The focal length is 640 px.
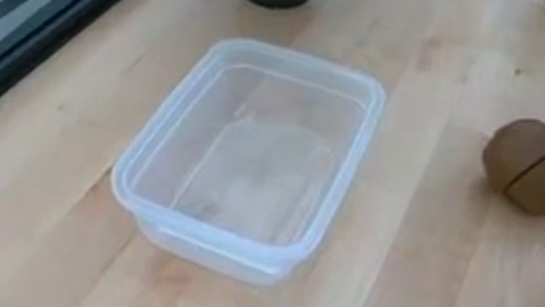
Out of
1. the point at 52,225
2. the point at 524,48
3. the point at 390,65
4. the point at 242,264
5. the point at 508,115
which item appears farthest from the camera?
the point at 524,48

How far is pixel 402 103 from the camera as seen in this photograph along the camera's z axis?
504 mm

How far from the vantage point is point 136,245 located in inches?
14.76

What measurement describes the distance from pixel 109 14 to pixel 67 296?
0.292m

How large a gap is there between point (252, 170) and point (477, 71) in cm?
22.5

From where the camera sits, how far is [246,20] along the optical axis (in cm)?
56.9

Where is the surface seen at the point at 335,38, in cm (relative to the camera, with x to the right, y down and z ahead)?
(5.1, -9.5, 56.2)

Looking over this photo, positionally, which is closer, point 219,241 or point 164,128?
point 219,241

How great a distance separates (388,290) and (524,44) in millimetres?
309

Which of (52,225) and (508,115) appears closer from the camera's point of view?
(52,225)

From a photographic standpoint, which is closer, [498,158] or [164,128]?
[164,128]

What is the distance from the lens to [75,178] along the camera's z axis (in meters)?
0.409

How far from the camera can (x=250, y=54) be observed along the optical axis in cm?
45.0

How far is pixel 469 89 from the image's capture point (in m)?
0.526

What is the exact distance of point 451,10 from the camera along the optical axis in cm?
61.4

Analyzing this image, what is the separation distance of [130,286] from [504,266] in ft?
0.737

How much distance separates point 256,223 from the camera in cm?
39.6

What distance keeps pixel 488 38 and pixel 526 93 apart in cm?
7.8

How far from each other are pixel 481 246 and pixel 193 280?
0.591 feet

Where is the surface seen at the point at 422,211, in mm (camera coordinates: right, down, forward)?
(95, 38, 420)

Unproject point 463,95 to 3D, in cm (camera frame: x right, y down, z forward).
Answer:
(14.6, -4.3, 51.8)

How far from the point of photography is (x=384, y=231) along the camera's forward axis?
40.5cm

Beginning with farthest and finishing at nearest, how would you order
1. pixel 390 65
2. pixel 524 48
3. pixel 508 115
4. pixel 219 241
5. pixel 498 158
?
pixel 524 48, pixel 390 65, pixel 508 115, pixel 498 158, pixel 219 241
